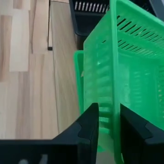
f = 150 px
(1) In which direction and by how much should the end effector translate sideways to align with the tilted green basket at (150, 77)? Give it in inches.
Solution: 2.8 inches to the right
(2) What is the projected distance from the fingertips to the tilted green basket at (150, 77) along the approach direction? Give it in inches.
Solution: 4.4 inches
